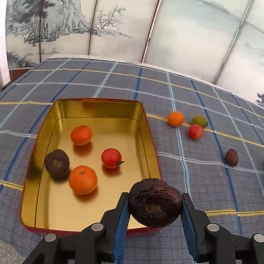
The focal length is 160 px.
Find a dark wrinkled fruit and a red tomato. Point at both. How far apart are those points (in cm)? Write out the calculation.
Dark wrinkled fruit: pixel (155, 204), depth: about 9.9 cm
Red tomato: pixel (111, 157), depth: about 23.5 cm
Offset in the image plane: about 7.1 cm
Depth offset = 23.5 - 9.9 = 13.6 cm
Straight-line distance = sqrt(offset in the image plane^2 + depth offset^2) = sqrt(7.1^2 + 13.6^2) = 15.3 cm
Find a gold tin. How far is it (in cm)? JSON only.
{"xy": [144, 120], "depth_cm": 28.6}
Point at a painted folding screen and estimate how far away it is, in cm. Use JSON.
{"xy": [179, 32], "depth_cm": 72.8}
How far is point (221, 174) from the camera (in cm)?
30.3
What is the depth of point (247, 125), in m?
0.489
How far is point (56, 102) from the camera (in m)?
0.249
